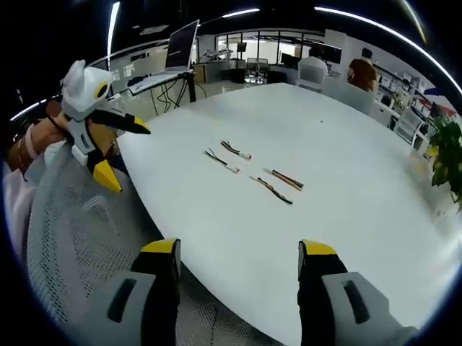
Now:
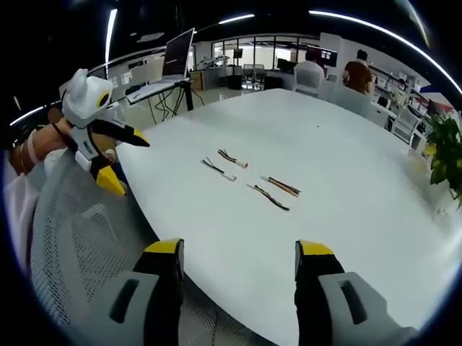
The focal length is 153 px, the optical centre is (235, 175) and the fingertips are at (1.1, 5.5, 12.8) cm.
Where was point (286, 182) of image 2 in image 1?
[289, 175]
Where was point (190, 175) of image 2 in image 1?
[191, 166]
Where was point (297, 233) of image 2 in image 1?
[299, 228]
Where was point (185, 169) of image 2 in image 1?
[187, 160]
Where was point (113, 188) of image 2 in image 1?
[109, 184]
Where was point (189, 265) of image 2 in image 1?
[190, 258]
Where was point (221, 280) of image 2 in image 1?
[222, 274]
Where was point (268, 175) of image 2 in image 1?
[272, 168]
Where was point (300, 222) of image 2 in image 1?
[303, 216]
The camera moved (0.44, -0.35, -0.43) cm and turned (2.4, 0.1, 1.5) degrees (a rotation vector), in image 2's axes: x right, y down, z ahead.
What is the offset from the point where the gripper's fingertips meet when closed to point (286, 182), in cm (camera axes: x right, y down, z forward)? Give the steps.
In image 1: (289, 175)
Lens distortion: small
With the camera's turn undone = (289, 175) rotated by (-2.4, -0.1, -1.5) degrees = (289, 180)
Shift in x = 289 - 286 = 3 px, too small to triangulate
Depth by eye ≈ 29.4 cm
Right of the camera ≈ 10.3 cm
Down from the camera ≈ 1.2 cm
Offset = (right, down, depth) - fingertips = (10.3, 1.2, 29.4) - (1.1, 5.5, 12.8) = (9.2, -4.3, 16.6) cm
If I closed now, would that point be between the fingertips? no
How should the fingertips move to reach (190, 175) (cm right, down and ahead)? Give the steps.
In image 1: (191, 166)
Lens distortion: small
With the camera's turn undone = (191, 166) rotated by (-2.4, -0.1, -1.5) degrees = (191, 174)
Shift in x = 191 - 190 = 1 px, too small to triangulate
Depth by eye ≈ 31.1 cm
Right of the camera ≈ -9.5 cm
Down from the camera ≈ -0.1 cm
Offset = (right, down, depth) - fingertips = (-9.5, -0.1, 31.1) - (1.1, 5.5, 12.8) = (-10.6, -5.6, 18.3) cm
If I closed now, would that point be between the fingertips? no
